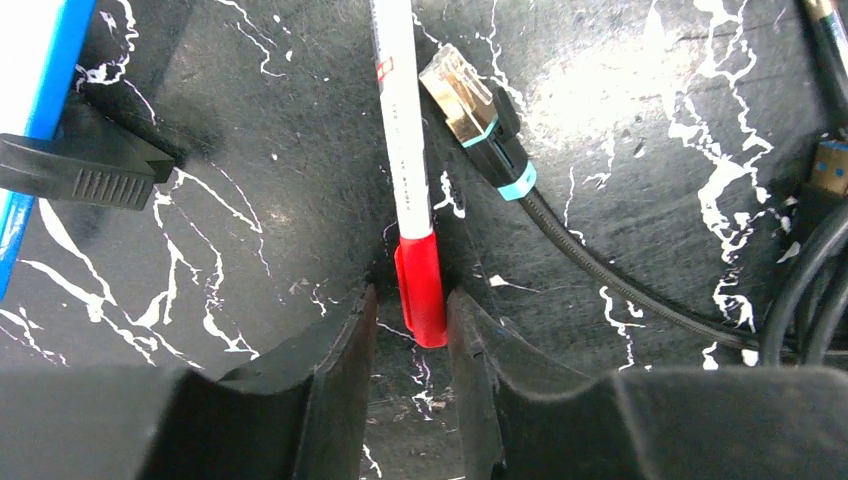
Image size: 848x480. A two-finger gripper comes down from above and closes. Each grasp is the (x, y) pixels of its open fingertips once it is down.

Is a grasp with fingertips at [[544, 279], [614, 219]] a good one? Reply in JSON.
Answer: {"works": true}

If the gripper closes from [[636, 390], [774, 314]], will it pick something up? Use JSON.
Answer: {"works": false, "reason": "slips"}

